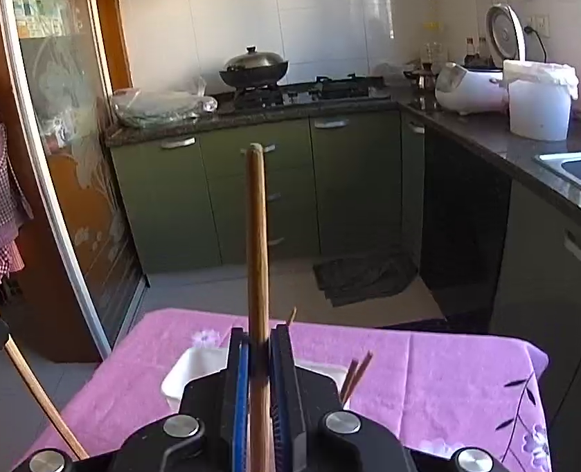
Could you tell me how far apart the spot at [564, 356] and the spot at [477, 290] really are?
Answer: About 1.6 ft.
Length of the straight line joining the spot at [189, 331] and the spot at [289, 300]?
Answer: About 4.3 ft.
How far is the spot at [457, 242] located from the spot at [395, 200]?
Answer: About 2.0 ft.
